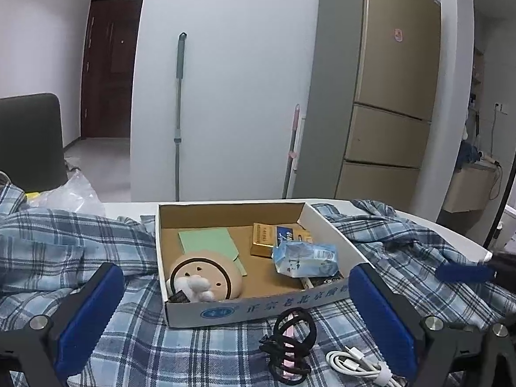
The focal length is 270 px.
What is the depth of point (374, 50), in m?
0.92
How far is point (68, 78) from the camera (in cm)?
285.3
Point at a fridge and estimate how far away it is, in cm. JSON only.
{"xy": [377, 32], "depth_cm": 88.9}
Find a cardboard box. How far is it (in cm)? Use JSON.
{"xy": [196, 215], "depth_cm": 39.1}
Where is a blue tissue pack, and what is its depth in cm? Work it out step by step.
Location: (297, 259)
Opposite edges: (305, 242), (305, 277)
Size in pixels = 277 - 242 = 35 px
Real size ≈ 4.0 cm
Distance from the camera = focal length * real size / size in pixels = 270 * 4.0 / 35 = 30.9 cm
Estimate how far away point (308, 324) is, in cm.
24.8
